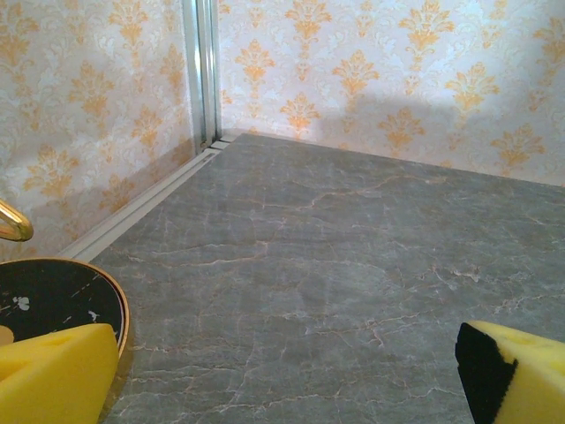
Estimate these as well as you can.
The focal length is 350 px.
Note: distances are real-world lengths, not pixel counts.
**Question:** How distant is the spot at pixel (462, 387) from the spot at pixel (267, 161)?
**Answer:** Roughly 32.1 cm.

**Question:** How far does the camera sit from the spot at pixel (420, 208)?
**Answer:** Roughly 36.7 cm.

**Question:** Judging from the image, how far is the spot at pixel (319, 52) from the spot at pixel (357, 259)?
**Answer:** Roughly 30.0 cm.

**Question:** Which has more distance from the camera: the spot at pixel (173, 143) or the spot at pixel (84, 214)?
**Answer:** The spot at pixel (173, 143).

